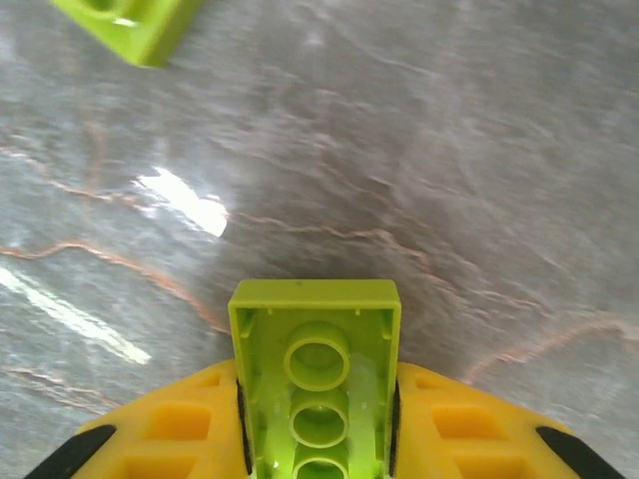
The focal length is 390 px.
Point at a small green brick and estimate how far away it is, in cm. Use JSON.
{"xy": [316, 341], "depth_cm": 7.4}
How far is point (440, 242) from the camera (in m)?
0.08
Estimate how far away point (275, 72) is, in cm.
7.1
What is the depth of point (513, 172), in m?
0.07
